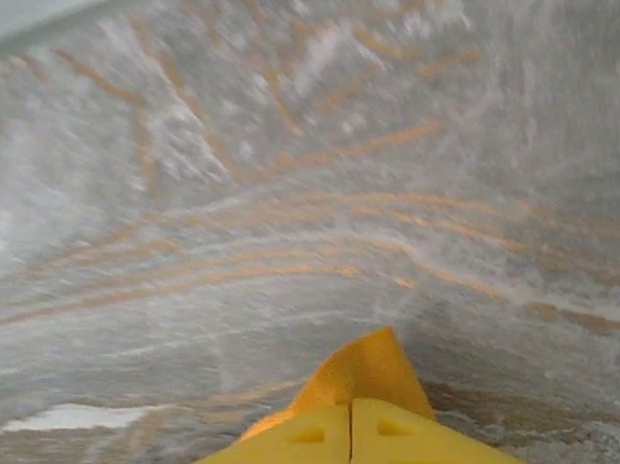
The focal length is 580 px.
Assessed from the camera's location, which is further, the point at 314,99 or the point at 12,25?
the point at 12,25

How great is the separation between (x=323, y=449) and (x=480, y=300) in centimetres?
5.7

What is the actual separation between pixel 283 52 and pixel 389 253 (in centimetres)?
5.6

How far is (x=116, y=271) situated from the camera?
158mm

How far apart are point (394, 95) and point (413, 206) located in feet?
0.084

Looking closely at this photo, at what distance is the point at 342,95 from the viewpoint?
13.3 centimetres

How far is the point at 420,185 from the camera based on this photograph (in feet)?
0.410

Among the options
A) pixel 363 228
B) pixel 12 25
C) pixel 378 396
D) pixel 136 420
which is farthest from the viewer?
pixel 12 25

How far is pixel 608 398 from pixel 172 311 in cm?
10.2

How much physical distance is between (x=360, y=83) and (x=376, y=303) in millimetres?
50

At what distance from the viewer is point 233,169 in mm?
145

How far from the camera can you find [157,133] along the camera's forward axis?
0.154 m

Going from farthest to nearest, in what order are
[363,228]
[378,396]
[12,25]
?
[12,25], [363,228], [378,396]

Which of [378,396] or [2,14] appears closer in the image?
[378,396]

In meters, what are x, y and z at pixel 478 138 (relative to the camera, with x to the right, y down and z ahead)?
(0.036, -0.020, 0.120)

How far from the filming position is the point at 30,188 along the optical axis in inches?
6.79

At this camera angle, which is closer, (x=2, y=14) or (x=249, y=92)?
(x=249, y=92)

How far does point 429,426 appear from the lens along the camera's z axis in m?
0.081

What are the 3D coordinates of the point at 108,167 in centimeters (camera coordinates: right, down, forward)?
(-5.5, -1.8, 16.1)

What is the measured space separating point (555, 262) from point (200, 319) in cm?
8.5

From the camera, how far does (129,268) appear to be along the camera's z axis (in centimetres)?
15.6

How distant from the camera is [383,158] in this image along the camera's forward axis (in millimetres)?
129

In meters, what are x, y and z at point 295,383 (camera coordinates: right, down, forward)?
(-0.003, 0.035, 0.136)
